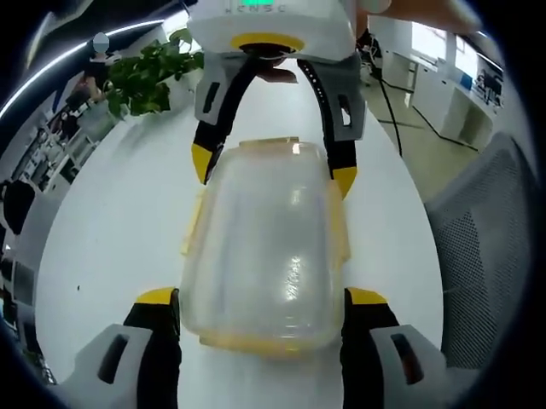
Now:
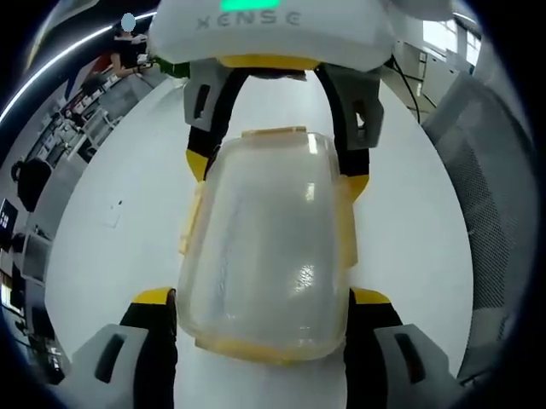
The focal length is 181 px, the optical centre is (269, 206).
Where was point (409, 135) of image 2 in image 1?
[404, 236]
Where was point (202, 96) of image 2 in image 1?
on the gripper
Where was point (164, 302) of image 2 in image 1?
on the gripper
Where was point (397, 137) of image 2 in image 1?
[382, 249]
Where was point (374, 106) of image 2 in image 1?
on the gripper
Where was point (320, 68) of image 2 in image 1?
on the gripper
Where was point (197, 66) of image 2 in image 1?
on the gripper
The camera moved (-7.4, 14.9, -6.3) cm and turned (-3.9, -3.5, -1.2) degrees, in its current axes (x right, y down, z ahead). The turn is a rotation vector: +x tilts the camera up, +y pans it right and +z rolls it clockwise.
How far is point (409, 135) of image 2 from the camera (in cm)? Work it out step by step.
Match in image 1: (404, 236)
Lens distortion: too large to triangulate
Depth by eye ≈ 22.2 cm
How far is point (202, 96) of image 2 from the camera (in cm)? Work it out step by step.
Match in image 1: it moves with the camera, so can't triangulate
Depth by eye ≈ 9.8 cm
